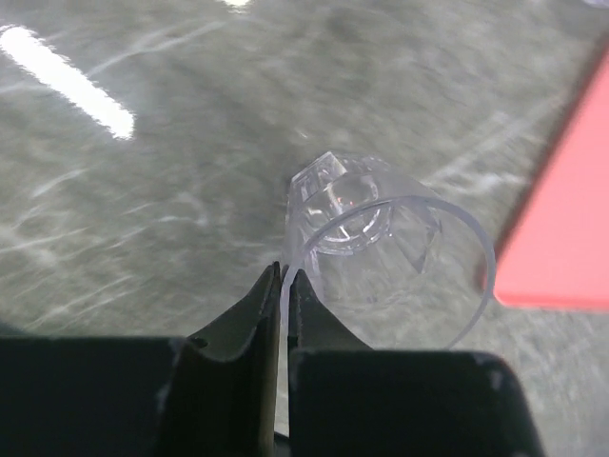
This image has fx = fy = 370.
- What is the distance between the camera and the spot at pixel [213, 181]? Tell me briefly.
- 8.1 inches, roughly.
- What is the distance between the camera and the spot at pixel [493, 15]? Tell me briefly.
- 8.1 inches, roughly.
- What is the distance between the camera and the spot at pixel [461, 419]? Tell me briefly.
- 1.2 inches, roughly.
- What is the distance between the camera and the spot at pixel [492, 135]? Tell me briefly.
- 9.5 inches, roughly.
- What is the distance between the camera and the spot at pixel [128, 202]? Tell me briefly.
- 7.8 inches, roughly.
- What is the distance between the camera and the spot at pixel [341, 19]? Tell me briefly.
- 7.3 inches, roughly.
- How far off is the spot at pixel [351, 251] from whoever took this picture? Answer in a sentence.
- It's 9.8 inches away.
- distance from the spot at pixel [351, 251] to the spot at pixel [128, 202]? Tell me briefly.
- 5.4 inches or so.
